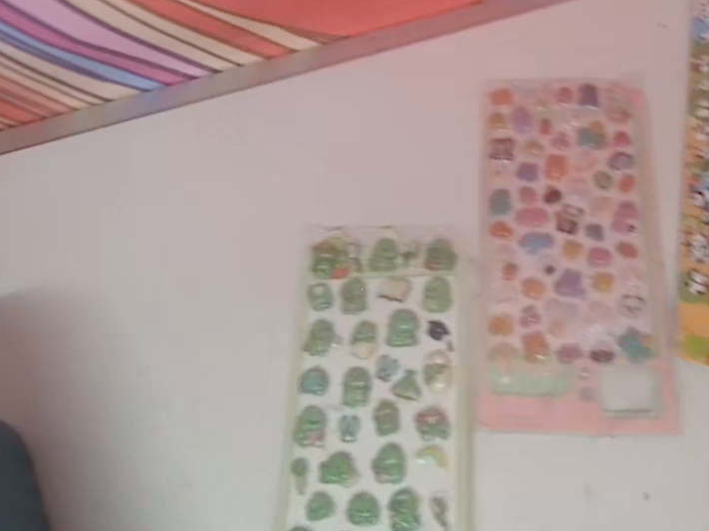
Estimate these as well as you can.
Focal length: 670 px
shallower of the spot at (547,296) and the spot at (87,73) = The spot at (547,296)
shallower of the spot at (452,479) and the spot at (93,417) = The spot at (452,479)
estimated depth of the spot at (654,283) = 34.2 centimetres
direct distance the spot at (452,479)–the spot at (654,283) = 14.3 centimetres
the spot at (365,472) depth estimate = 34.4 centimetres
